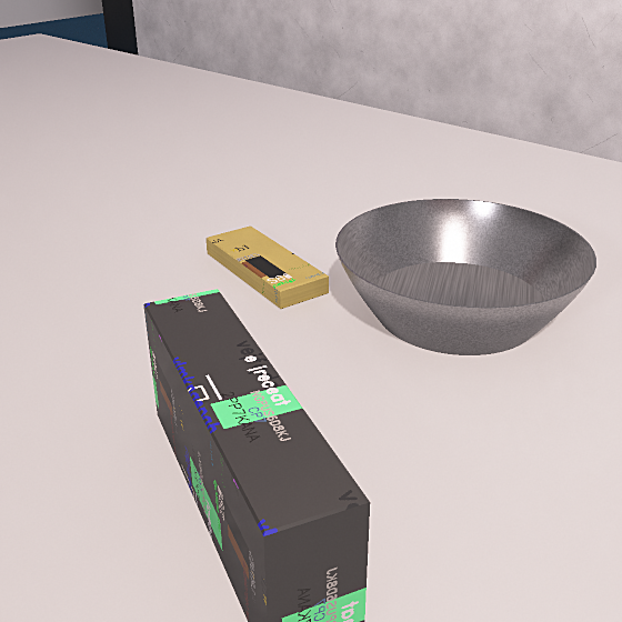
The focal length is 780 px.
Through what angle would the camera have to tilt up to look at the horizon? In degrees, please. 30°.
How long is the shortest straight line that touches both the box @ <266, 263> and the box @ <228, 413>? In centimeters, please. 9.0 centimeters.
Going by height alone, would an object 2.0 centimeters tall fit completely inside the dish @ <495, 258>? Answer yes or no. Yes.
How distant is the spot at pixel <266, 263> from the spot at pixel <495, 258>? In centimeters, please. 14.2 centimeters.
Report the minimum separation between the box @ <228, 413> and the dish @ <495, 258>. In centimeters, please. 8.0 centimeters.
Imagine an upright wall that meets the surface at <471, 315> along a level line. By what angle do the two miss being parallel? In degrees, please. 23°.
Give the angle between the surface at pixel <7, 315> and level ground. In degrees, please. 0°.
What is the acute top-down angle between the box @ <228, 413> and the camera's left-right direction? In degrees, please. 66°.
